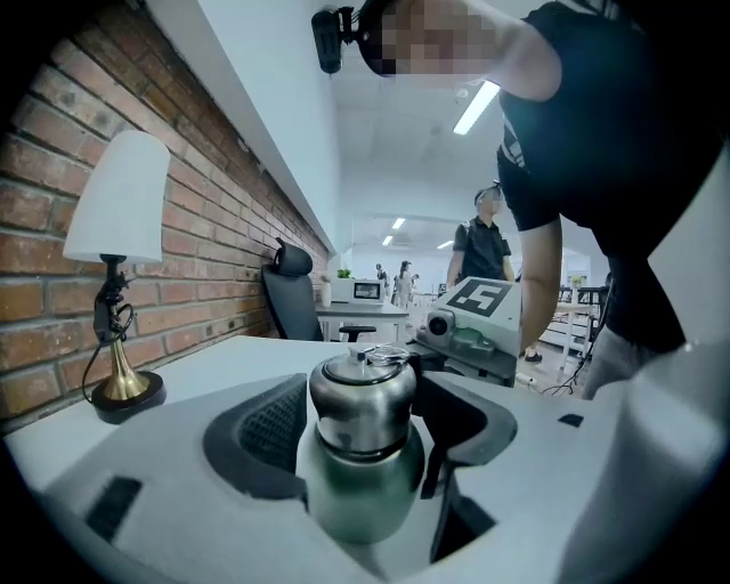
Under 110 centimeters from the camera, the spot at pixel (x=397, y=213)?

Nope

